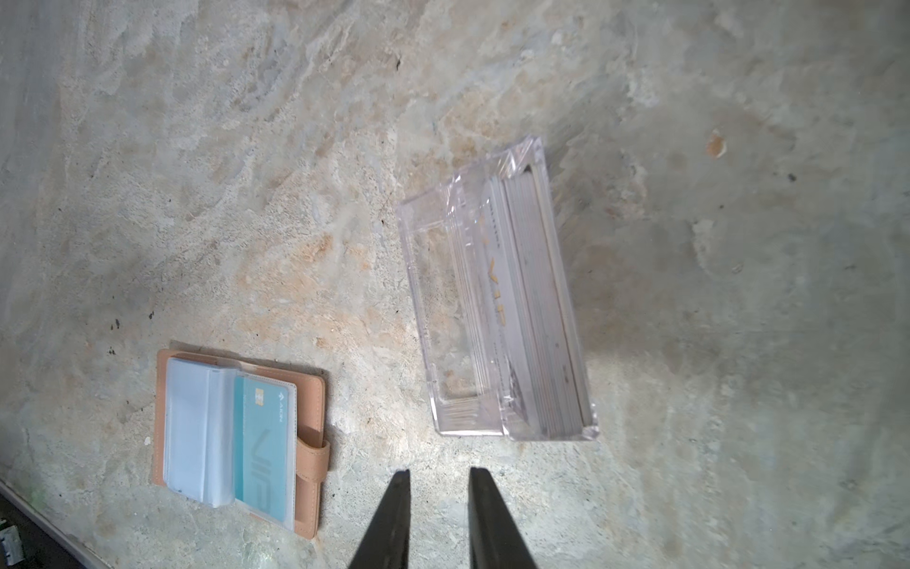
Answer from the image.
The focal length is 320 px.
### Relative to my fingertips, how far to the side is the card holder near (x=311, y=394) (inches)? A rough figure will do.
Left: 4 inches

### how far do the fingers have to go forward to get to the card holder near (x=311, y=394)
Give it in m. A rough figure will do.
Approximately 0.11 meters

